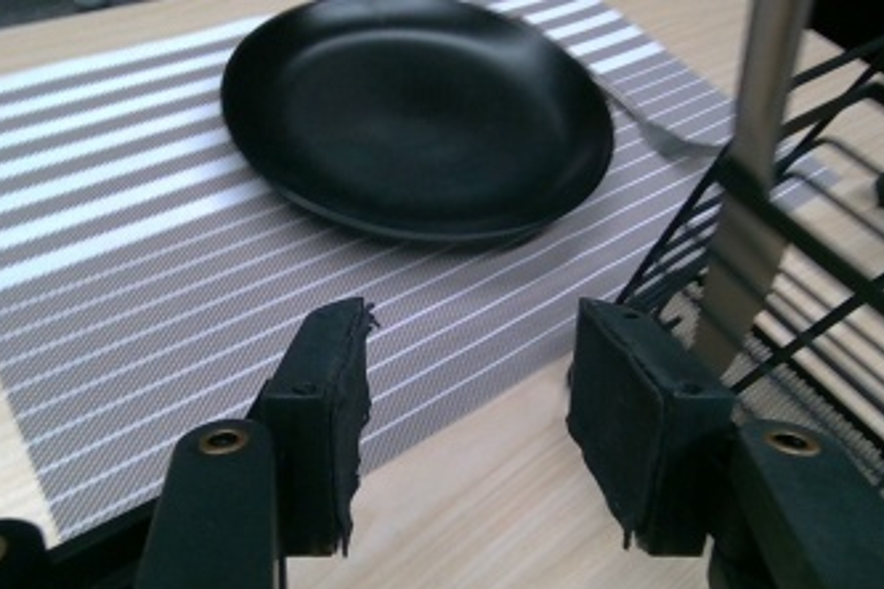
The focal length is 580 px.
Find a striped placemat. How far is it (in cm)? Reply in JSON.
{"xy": [149, 271], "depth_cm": 25.5}
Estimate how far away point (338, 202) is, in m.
0.271
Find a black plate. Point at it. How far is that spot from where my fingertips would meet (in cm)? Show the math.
Where the fingertips would meet: at (477, 351), depth ≈ 11.2 cm
Black plate: at (418, 118), depth ≈ 32.5 cm
Ahead = object depth − fingertip depth = 32.5 − 11.2 = 21.3 cm
Right of the fingertips ≈ -1.3 cm
Down from the fingertips ≈ -11.9 cm
Total distance = √(ahead² + right² + down²) = √(21.3² + (-1.3)² + (-11.9)²) = 24.4 cm
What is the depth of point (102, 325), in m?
0.238
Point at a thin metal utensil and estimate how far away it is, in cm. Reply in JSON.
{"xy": [664, 139], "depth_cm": 35.0}
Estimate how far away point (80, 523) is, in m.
0.196
